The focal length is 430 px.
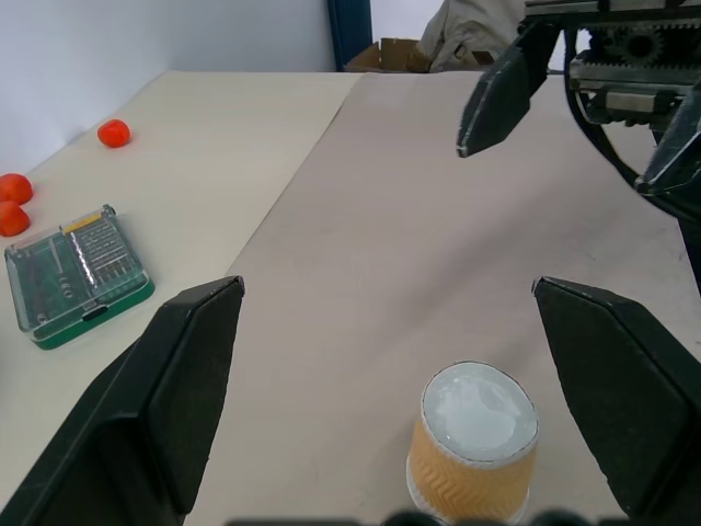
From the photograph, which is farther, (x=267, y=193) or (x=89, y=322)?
(x=267, y=193)

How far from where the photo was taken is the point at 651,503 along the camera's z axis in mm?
65

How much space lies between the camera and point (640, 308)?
0.076 metres

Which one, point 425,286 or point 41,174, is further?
point 41,174

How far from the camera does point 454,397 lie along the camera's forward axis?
19.3cm

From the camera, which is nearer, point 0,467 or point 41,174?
point 0,467

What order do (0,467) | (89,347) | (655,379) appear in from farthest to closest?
(89,347) → (0,467) → (655,379)

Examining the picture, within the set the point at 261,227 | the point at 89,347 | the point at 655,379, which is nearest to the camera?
the point at 655,379

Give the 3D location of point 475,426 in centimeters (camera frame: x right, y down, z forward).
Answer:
(5.3, 6.9, 18.3)

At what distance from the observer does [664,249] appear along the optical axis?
0.363 metres

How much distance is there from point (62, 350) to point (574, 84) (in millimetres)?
423

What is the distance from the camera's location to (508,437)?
17.9 centimetres

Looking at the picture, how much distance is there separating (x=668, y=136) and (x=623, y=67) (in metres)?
0.067

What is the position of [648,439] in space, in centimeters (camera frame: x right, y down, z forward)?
(4.6, 2.7, 6.5)

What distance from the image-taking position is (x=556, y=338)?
0.093 meters

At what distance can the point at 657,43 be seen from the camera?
0.157m

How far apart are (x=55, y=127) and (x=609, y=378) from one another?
0.790 meters

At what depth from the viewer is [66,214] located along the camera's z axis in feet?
1.730

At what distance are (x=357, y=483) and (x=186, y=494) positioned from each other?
0.702 feet

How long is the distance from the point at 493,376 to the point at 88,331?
0.353 meters

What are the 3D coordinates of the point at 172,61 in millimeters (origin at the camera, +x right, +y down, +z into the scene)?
(-355, -405, 849)

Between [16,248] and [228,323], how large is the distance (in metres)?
0.479

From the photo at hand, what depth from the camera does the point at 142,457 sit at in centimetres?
6.1
